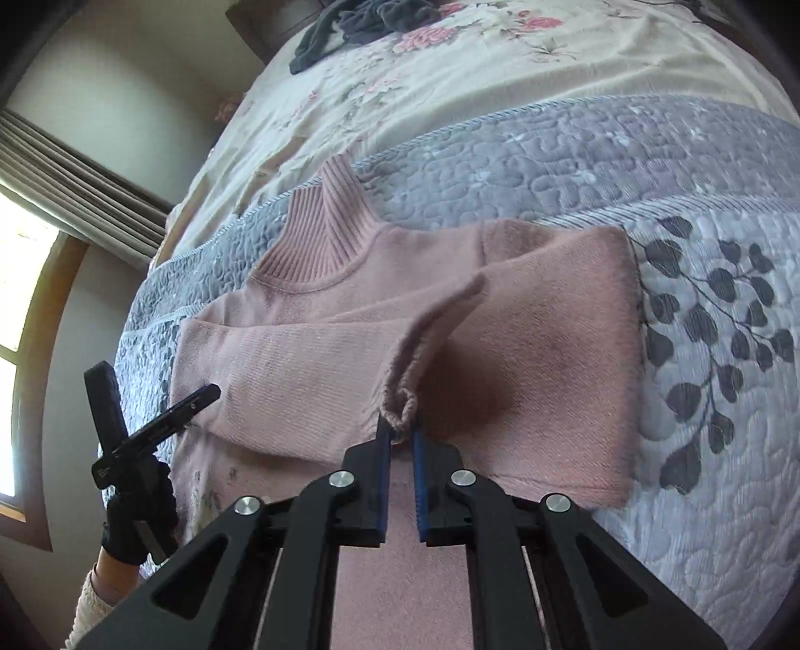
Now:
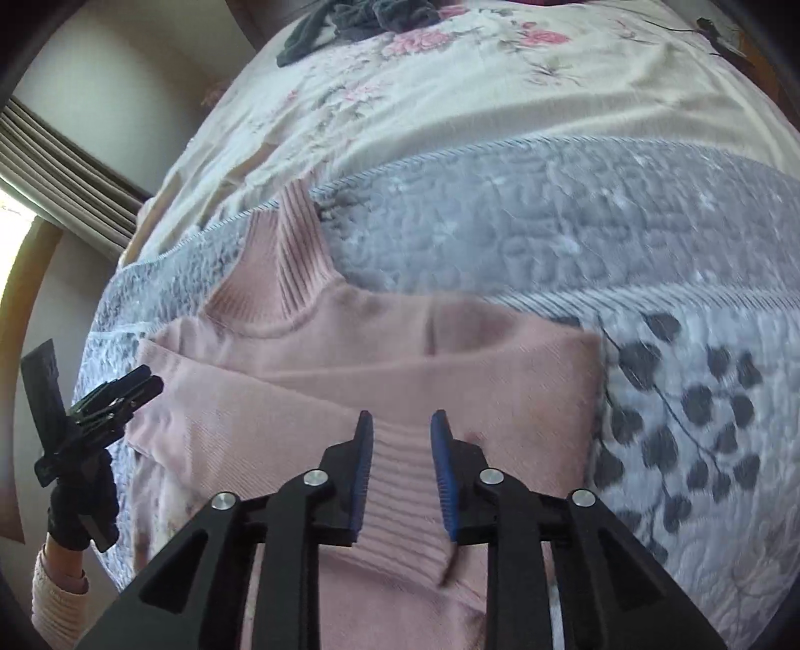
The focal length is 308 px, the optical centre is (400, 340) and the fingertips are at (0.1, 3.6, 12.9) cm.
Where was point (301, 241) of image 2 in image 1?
[348, 203]
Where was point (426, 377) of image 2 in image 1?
[481, 284]
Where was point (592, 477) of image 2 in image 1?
[646, 356]
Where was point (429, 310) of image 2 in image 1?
[477, 233]
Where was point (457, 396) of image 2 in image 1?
[512, 293]
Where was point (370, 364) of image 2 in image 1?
[426, 286]
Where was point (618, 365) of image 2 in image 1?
[646, 260]
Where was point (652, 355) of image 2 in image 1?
[673, 248]
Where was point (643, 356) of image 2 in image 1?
[665, 250]
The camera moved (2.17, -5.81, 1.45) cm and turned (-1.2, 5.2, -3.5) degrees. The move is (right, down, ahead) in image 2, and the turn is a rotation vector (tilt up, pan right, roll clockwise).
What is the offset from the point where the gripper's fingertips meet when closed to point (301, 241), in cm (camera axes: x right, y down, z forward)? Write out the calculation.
In image 1: (348, 203)
Lens distortion: too large to triangulate
Depth ~ 26.5 cm
Right of the camera ~ -9.2 cm
Down from the camera ~ -9.2 cm
From the fingertips = (right, down, depth) - fingertips = (-9.2, -9.2, 26.5) - (0.1, 3.6, 12.9) = (-9.3, -12.8, 13.6) cm
Between the fingers? no
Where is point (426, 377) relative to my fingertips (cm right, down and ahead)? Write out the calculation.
In image 1: (481, 284)
Lens distortion: small
Corrected for the turn = (481, 284) rotated by (1.2, -5.2, 3.5) degrees = (455, 283)
Disparity in y = 283 - 377 = -94 px
Pixels from centre = 283 - 340 = -57 px
Depth = (focal length * move down - pixels from centre * move ahead) / disparity = (308 * (-5.81) - (-57) * 1.45) / (-94) = (-1789.48 - (-82.65)) / (-94) = -1706.83 / (-94) = 18.2 cm
Right of the camera = (x - centre x) * depth / focal length = (426 - 400) * 18.2 / 308 = 1.5 cm
Down from the camera = (y - centre y) * depth / focal length = (377 - 340) * 18.2 / 308 = 2.2 cm
From the fingertips = (right, down, depth) - fingertips = (1.5, 2.2, 18.2) - (0.1, 3.6, 12.9) = (1.4, -1.4, 5.3) cm
Between the fingers? no
